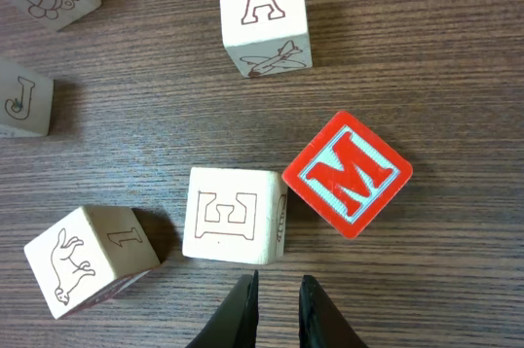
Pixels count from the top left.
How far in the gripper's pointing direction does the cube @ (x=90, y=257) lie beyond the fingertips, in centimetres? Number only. 1.6
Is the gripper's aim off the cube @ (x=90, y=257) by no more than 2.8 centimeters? no
